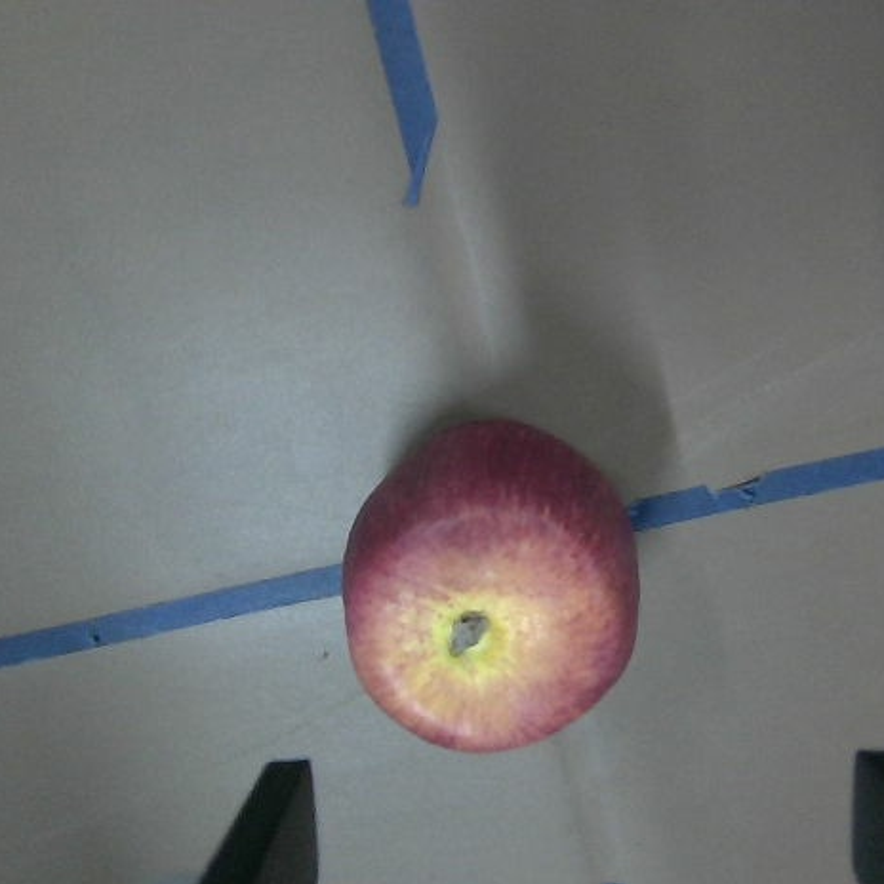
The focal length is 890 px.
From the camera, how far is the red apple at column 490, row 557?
The red apple at column 490, row 557 sits about 19.2 cm away.
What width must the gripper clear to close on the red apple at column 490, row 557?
I'd estimate 6.7 cm.
